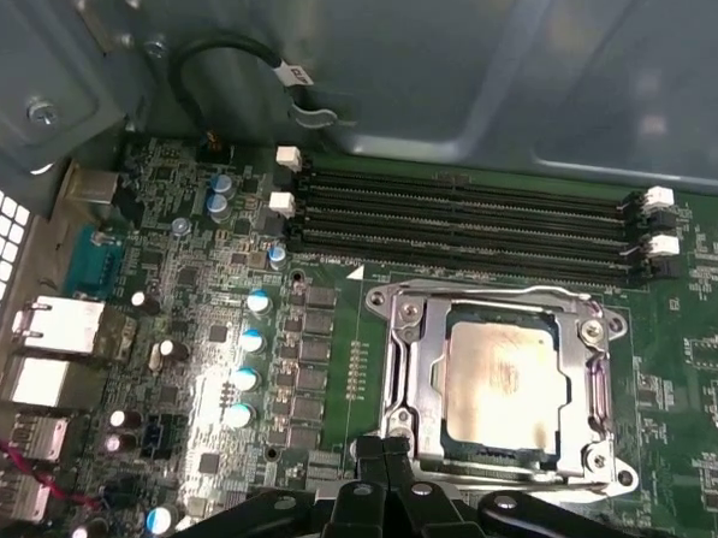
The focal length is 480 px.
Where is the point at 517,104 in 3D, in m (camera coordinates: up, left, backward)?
(0.059, -0.056, -0.170)

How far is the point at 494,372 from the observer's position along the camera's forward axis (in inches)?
6.79

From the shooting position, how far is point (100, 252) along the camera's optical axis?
0.594 ft

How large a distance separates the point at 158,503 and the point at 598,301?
180 millimetres

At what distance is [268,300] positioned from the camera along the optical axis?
178mm

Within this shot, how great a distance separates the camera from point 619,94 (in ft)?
0.525

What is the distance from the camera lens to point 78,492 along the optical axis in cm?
15.8

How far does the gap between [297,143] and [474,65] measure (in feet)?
0.264

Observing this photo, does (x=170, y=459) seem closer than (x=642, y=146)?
Yes

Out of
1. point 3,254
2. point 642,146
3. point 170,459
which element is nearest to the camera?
point 3,254

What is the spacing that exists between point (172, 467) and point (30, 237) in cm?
9.1

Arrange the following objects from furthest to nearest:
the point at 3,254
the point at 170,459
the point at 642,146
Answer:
the point at 642,146, the point at 170,459, the point at 3,254

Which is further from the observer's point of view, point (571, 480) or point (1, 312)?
point (571, 480)

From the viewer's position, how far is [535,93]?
16.4cm

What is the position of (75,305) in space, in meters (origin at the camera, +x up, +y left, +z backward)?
(-0.012, 0.092, -0.151)

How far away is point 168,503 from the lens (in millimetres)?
160

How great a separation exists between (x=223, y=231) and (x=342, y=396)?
0.263 feet

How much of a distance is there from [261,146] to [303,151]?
0.73 inches

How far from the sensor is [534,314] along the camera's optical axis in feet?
0.602

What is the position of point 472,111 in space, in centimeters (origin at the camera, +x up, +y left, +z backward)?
(5.9, -4.2, -17.9)

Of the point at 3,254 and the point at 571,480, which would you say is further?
the point at 571,480

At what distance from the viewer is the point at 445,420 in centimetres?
16.8

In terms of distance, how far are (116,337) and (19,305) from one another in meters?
0.031
